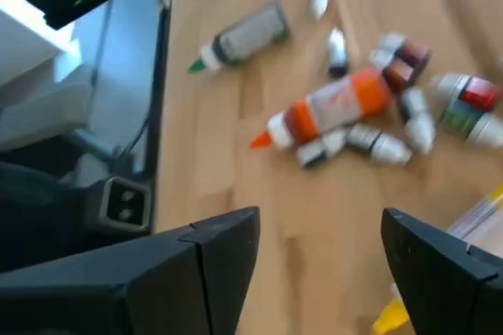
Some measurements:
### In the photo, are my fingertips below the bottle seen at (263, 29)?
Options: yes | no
yes

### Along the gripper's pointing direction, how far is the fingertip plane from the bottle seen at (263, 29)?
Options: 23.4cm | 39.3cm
23.4cm

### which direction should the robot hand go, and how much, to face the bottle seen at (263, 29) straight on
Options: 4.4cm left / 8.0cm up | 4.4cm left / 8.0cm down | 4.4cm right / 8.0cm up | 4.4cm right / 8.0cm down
4.4cm left / 8.0cm up

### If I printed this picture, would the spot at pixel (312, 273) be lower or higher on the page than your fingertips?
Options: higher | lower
lower

